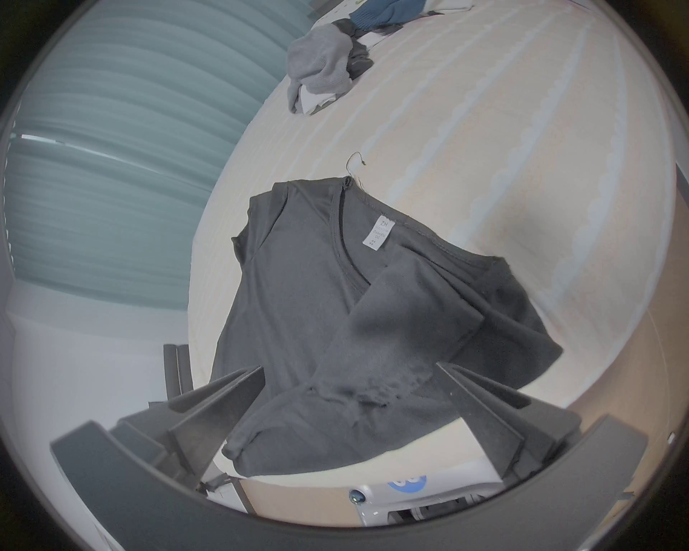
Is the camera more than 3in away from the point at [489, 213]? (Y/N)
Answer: Y
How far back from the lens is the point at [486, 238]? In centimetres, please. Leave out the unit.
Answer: 11.8
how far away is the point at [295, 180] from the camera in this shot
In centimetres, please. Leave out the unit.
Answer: 26.7
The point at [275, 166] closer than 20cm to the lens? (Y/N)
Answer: N
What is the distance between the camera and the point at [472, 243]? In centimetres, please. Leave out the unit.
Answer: 12.4
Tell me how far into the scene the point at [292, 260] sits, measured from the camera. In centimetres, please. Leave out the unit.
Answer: 25.2
